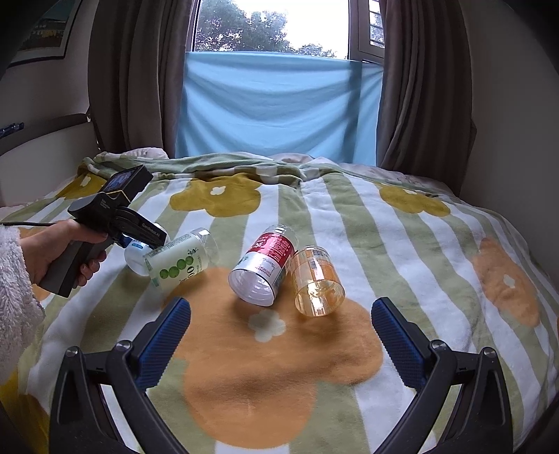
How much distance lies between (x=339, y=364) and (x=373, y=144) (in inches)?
46.60

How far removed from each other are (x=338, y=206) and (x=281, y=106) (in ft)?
2.491

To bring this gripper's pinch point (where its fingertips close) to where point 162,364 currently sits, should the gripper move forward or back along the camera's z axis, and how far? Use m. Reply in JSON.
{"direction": "back", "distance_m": 0.055}

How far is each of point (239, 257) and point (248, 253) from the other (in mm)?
78

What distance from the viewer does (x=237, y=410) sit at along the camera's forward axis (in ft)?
0.515

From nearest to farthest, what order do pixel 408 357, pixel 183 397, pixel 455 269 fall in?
pixel 408 357, pixel 183 397, pixel 455 269

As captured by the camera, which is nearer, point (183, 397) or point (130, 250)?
point (183, 397)

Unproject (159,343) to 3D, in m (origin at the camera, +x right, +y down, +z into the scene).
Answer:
(-0.053, 0.046, 0.075)

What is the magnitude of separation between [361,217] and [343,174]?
242 mm

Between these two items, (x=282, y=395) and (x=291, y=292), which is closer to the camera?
(x=282, y=395)

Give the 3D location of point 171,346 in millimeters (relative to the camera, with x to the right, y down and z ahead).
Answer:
(-53, 53, 86)

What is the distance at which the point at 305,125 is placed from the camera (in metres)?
1.003

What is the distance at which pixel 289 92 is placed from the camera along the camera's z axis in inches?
35.72

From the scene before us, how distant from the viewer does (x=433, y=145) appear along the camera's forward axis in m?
0.852

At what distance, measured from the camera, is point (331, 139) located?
104.9cm

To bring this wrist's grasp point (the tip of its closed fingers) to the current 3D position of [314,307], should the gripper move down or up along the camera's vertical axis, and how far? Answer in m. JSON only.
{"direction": "down", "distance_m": 0.046}

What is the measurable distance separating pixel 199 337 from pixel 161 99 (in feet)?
3.395

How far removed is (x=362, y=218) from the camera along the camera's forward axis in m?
0.451

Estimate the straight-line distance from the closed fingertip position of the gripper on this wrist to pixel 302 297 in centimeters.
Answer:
11.9

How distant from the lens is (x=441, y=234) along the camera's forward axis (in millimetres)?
401

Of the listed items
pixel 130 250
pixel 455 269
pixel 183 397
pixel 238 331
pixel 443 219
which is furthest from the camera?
pixel 443 219

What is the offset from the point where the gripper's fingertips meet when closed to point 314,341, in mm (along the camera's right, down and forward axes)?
(39, 82, 99)

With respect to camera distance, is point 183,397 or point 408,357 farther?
point 183,397

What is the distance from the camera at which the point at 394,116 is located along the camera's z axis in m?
0.813

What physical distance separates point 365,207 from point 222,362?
444 millimetres

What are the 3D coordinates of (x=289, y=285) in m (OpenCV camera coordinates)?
(0.014, 0.067, 0.304)

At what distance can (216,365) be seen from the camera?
0.196 meters
